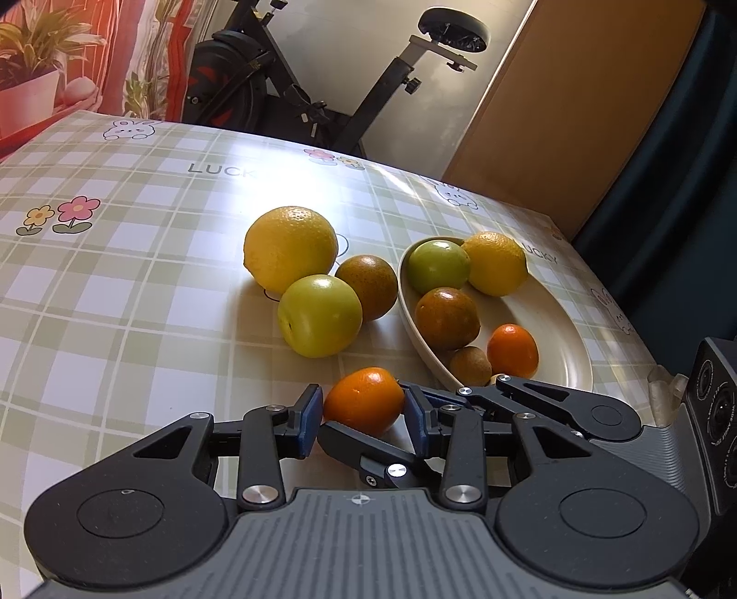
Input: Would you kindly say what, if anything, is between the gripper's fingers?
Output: A round orange fruit is between the gripper's fingers.
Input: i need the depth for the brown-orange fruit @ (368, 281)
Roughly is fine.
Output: Approximately 21 centimeters
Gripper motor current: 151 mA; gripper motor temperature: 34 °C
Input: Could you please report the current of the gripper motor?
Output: The gripper motor current is 151 mA.
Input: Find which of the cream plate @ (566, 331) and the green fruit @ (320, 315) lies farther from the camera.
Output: The cream plate
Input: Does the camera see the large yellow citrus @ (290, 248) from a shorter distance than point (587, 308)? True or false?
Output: True
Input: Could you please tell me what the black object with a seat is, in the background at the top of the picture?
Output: It is an exercise bike.
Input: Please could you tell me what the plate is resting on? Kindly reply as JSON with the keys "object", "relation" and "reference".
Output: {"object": "plate", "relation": "on", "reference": "checked tablecloth"}
